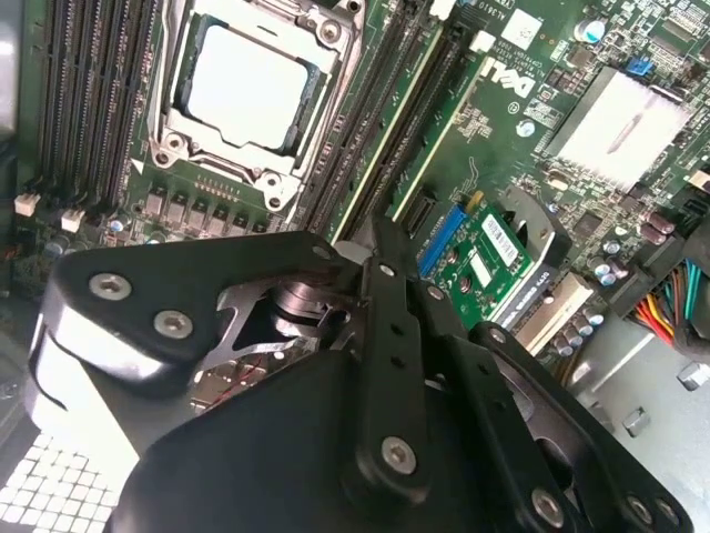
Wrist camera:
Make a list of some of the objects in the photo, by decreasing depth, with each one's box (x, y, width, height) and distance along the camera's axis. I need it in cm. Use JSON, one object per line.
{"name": "multicolored wire bundle", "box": [633, 261, 69, 91], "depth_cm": 21.9}
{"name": "green motherboard", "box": [11, 0, 699, 344], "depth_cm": 21.0}
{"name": "silver heatsink", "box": [547, 67, 144, 125], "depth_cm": 19.1}
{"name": "green RAM module", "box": [432, 200, 102, 129], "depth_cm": 18.6}

